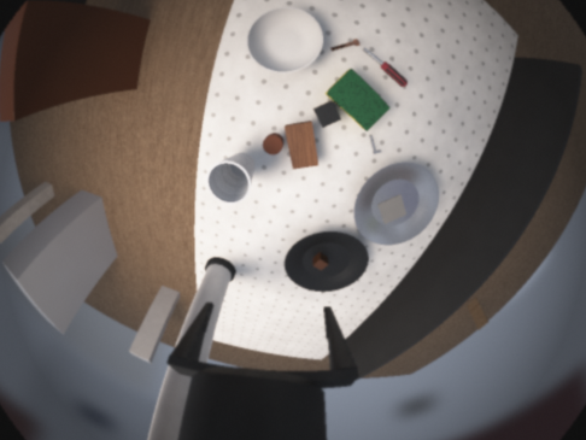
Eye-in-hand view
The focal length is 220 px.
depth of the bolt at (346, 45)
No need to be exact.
0.27 m.
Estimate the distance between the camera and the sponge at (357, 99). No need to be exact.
0.31 m.
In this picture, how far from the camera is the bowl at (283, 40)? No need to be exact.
0.27 m.
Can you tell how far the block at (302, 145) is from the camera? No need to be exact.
0.36 m.
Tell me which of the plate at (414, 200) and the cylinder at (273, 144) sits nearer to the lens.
The cylinder.
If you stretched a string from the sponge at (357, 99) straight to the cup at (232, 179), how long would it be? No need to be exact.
0.27 m.
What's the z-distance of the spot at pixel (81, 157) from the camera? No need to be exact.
1.29 m.
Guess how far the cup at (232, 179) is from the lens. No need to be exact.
0.40 m.
